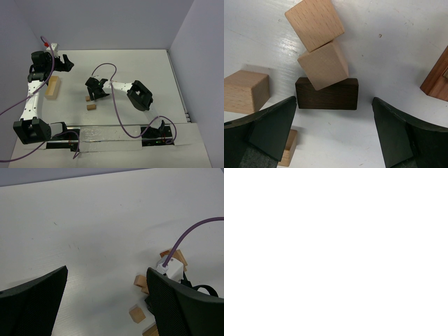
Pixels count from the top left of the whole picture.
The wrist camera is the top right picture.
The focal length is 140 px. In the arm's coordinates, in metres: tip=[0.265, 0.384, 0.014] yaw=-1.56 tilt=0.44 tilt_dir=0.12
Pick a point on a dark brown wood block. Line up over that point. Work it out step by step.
Dark brown wood block: pixel (327, 93)
Going straight down, the gripper lands at: (333, 100)
Error right in the image ≈ -0.005 m
Error up in the image ≈ 0.016 m
Image right, in the arm's axes = (cos(yaw), sin(yaw)) = (cos(-1.56), sin(-1.56)) = (0.011, -1.000)
Image up, in the arm's axes = (-sin(yaw), cos(yaw)) = (1.000, 0.011)
Move = error right × image right + error up × image up = -0.005 × (0.011, -1.000) + 0.016 × (1.000, 0.011) = (0.016, 0.005) m
Goal = tip + move = (0.265, 0.384) + (0.016, 0.005) = (0.281, 0.389) m
Distance to move = √(0.016² + 0.005²) = 0.017 m
Lined up before moving (within 0.02 m)? 0.017 < 0.02, so yes
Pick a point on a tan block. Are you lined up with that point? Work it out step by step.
Tan block: pixel (323, 65)
Going straight down, the gripper lands at: (333, 100)
Error right in the image ≈ -0.004 m
Error up in the image ≈ 0.048 m
Image right, in the arm's axes = (cos(yaw), sin(yaw)) = (cos(-1.56), sin(-1.56)) = (0.011, -1.000)
Image up, in the arm's axes = (-sin(yaw), cos(yaw)) = (1.000, 0.011)
Move = error right × image right + error up × image up = -0.004 × (0.011, -1.000) + 0.048 × (1.000, 0.011) = (0.048, 0.005) m
Goal = tip + move = (0.265, 0.384) + (0.048, 0.005) = (0.313, 0.389) m
Distance to move = √(0.048² + 0.005²) = 0.048 m
Lined up (within 0.02 m)? 0.048 ≥ 0.02, so no
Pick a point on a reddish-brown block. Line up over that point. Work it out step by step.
Reddish-brown block: pixel (437, 79)
Going straight down, the gripper lands at: (333, 100)
Error right in the image ≈ 0.095 m
Error up in the image ≈ 0.031 m
Image right, in the arm's axes = (cos(yaw), sin(yaw)) = (cos(-1.56), sin(-1.56)) = (0.011, -1.000)
Image up, in the arm's axes = (-sin(yaw), cos(yaw)) = (1.000, 0.011)
Move = error right × image right + error up × image up = 0.095 × (0.011, -1.000) + 0.031 × (1.000, 0.011) = (0.032, -0.095) m
Goal = tip + move = (0.265, 0.384) + (0.032, -0.095) = (0.297, 0.289) m
Distance to move = √(0.032² + (-0.095)²) = 0.100 m
Lined up before moving (within 0.02 m)? 0.100 ≥ 0.02, so no
